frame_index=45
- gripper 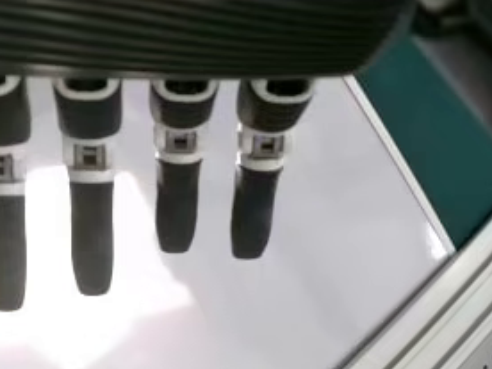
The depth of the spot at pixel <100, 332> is 70.5cm.
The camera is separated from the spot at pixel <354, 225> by 83.9cm.
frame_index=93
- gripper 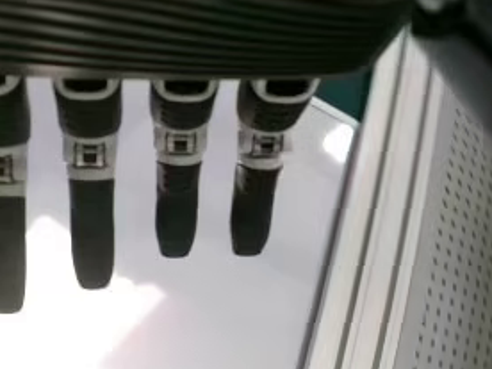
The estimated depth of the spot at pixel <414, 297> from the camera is 90.5cm.
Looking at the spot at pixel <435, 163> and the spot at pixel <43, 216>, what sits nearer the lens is the spot at pixel <43, 216>.
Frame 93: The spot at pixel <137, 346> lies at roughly 72.1cm from the camera.
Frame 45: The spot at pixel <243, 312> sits 77.8cm from the camera.
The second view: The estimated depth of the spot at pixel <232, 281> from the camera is 79.5cm.
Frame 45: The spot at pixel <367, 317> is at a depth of 85.3cm.
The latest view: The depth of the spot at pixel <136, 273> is 73.8cm.
